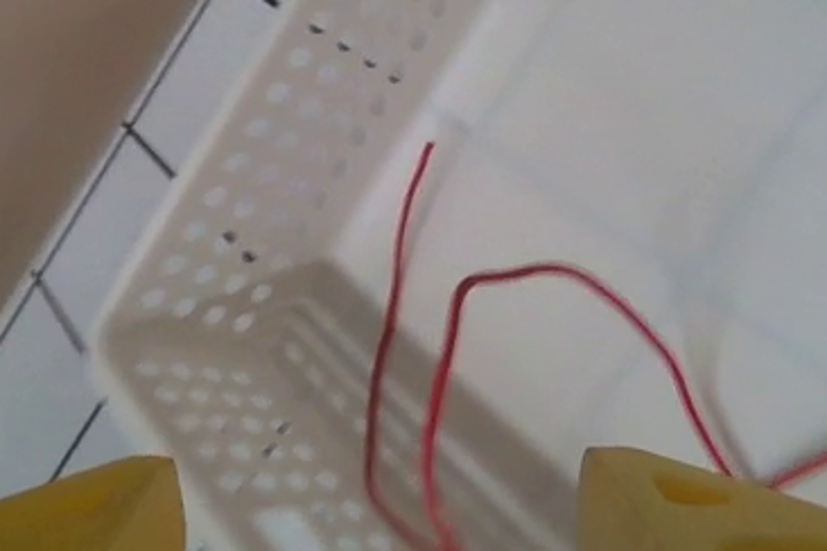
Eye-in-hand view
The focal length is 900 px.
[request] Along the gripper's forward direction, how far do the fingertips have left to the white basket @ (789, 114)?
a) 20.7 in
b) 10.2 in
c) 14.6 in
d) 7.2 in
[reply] d)
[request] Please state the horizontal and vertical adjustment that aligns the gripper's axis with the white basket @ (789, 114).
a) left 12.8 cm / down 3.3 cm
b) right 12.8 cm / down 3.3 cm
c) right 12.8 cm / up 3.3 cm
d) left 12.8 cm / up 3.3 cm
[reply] b)
